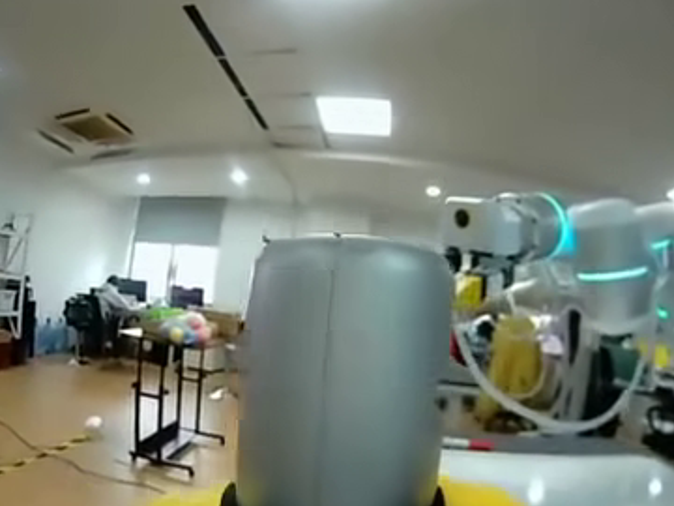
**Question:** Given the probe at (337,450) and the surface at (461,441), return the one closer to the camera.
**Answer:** The probe at (337,450) is in front.

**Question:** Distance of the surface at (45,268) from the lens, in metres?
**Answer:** Approximately 3.994 metres.

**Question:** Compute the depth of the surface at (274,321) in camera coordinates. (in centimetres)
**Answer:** Maybe 8.0 centimetres.

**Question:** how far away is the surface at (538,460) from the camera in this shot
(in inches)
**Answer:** Around 19.0 inches.

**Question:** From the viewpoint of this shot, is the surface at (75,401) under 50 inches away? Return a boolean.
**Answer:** false

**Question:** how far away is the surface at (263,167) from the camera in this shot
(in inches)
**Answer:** The camera is 173.3 inches from the surface at (263,167).

